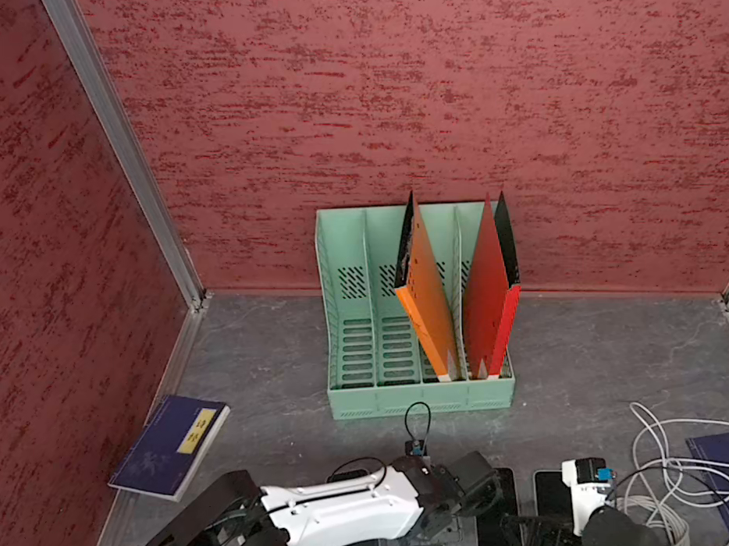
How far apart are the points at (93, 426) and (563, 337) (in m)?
0.866
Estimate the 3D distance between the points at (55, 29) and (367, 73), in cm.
44.9
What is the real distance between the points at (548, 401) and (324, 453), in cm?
42.2
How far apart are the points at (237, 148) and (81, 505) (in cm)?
64.4
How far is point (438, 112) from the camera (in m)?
0.945
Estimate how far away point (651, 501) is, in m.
0.922
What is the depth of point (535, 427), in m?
1.043
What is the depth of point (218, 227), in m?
1.138
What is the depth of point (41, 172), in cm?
79.3
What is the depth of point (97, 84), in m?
0.890
